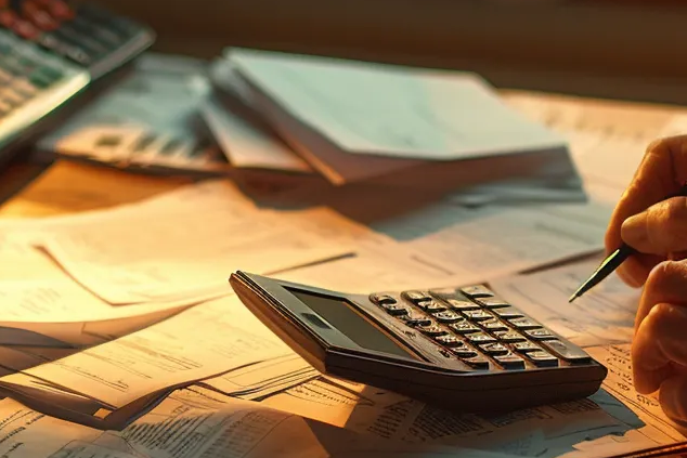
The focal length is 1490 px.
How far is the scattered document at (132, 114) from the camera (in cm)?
123.7
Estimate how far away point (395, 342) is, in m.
0.765
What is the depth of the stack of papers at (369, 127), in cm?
117.9
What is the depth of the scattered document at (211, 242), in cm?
100.0
